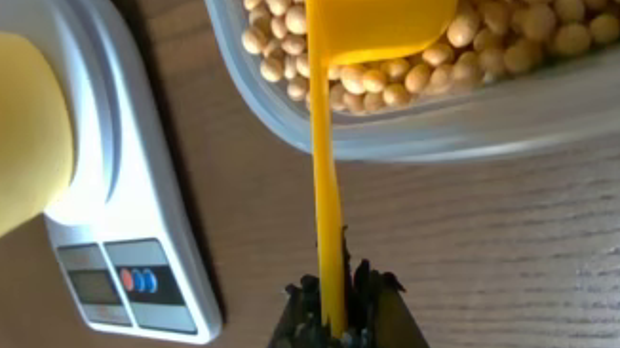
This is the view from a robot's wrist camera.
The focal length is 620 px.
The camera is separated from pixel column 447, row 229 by 21.8 cm.
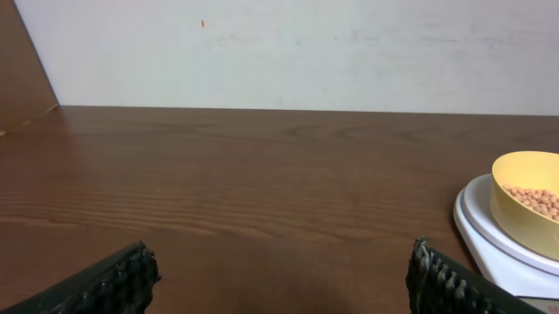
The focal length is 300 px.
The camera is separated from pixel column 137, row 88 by 62.0 cm.
